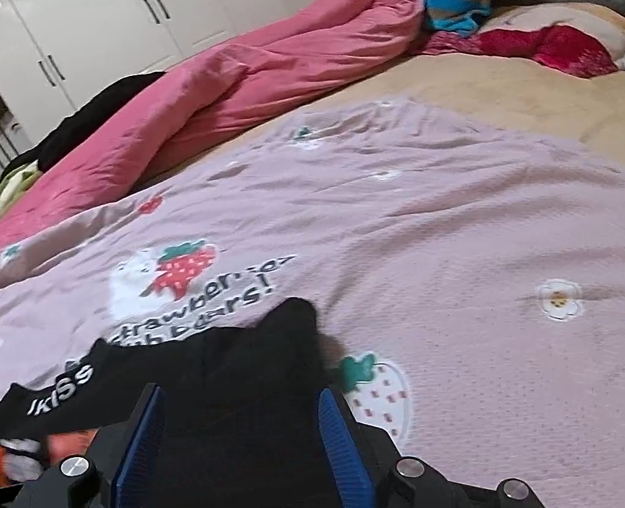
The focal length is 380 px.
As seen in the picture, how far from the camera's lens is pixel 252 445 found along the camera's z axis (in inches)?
7.33

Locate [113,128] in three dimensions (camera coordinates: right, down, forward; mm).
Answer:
(-423, -292, 718)

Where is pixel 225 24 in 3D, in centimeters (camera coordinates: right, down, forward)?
(-49.9, -157.3, 216.2)

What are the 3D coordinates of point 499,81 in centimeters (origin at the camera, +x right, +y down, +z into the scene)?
(37.9, -34.3, 62.2)

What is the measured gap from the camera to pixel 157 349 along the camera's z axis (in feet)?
0.920

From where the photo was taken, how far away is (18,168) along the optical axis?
980mm

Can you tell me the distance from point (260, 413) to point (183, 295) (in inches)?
7.15

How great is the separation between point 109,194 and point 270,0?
2.243 meters

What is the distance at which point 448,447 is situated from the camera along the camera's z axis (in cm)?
16.3

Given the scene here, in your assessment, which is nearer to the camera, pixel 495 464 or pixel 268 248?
pixel 495 464

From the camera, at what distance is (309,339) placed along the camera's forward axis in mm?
232

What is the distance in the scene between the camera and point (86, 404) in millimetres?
254

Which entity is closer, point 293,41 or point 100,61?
point 293,41

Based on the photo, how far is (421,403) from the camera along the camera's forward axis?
19.0cm

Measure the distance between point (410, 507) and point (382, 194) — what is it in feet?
1.071

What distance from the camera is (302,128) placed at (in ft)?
2.016

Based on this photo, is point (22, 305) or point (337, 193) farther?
point (22, 305)

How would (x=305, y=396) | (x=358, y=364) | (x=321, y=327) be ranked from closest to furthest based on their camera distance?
(x=305, y=396)
(x=358, y=364)
(x=321, y=327)

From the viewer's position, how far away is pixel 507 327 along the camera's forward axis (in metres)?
0.207

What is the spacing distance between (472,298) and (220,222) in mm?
313

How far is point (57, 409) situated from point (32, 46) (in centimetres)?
261.6

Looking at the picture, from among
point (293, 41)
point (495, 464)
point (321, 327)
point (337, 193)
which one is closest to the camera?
point (495, 464)

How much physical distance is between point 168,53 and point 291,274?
2.432 m
